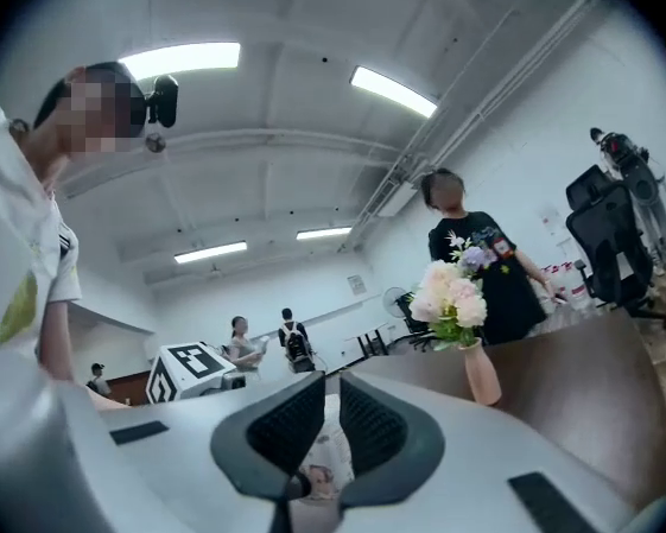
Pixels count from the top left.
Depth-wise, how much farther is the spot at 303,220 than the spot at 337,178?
approx. 1.6 feet
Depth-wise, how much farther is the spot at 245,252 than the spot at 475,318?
approx. 11.2 feet
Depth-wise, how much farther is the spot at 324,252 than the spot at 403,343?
approx. 2.5 feet
